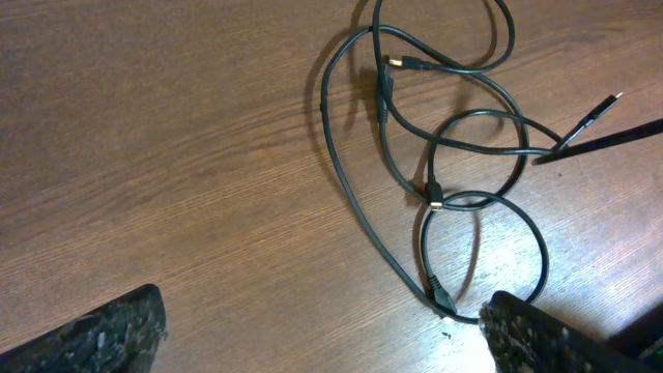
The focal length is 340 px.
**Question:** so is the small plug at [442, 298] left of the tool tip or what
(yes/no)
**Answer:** No.

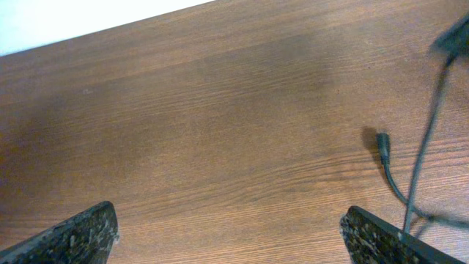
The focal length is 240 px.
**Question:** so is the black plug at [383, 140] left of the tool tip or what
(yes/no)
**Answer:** No.

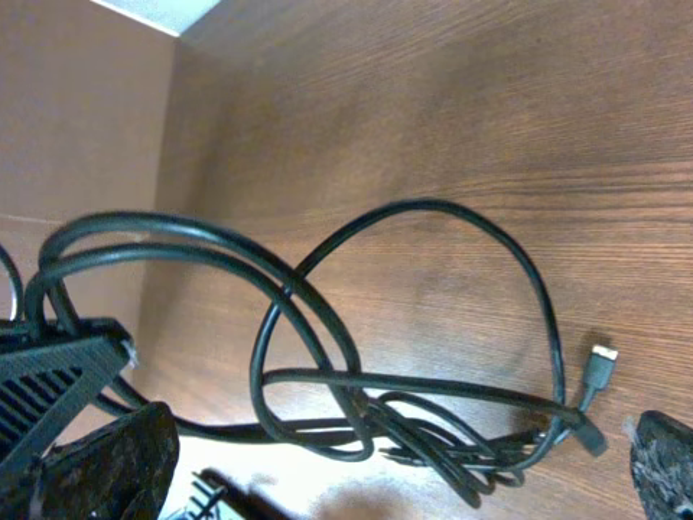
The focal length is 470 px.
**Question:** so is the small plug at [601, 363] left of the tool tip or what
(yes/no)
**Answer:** No.

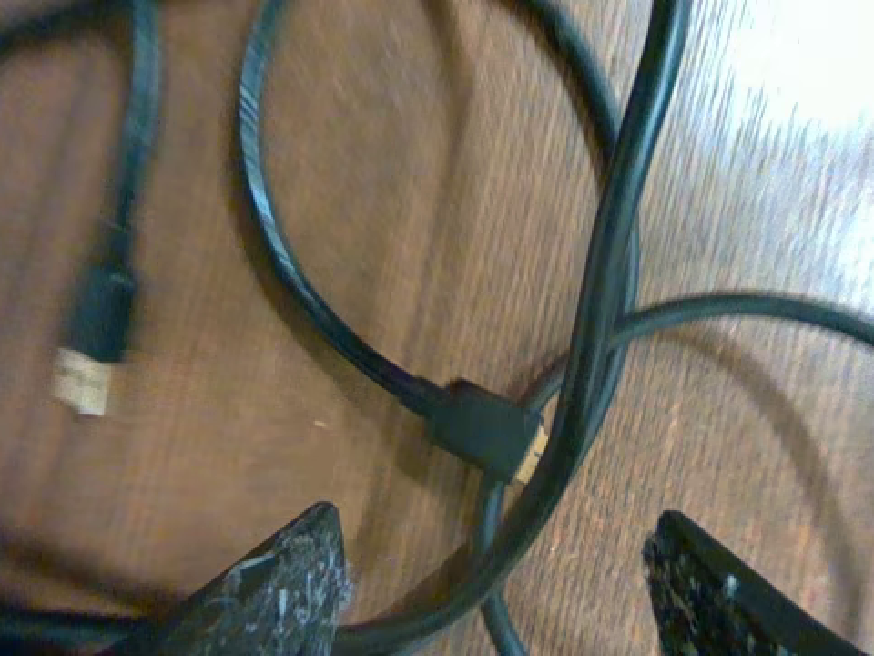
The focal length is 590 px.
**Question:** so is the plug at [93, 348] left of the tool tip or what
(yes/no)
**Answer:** Yes.

